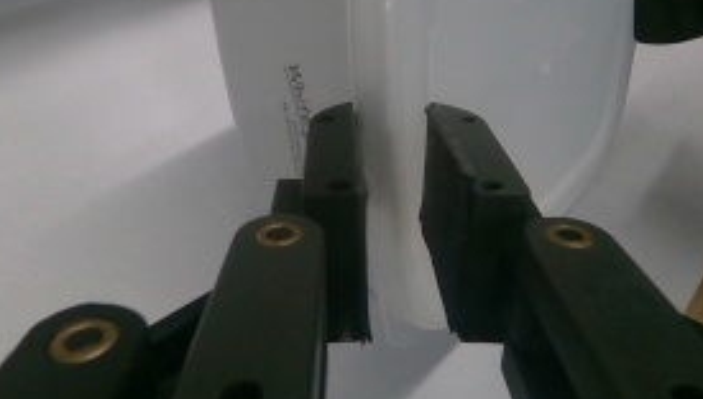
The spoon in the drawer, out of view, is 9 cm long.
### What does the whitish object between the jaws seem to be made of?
It seems to be made of translucent plastic.

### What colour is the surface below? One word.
White

### How far away from the viewer does the container located at 453,52 sit in inches? No need to be exact. Tell me briefly.
Close to 6 inches.

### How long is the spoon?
9 cm long

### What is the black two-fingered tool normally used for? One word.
Gripping

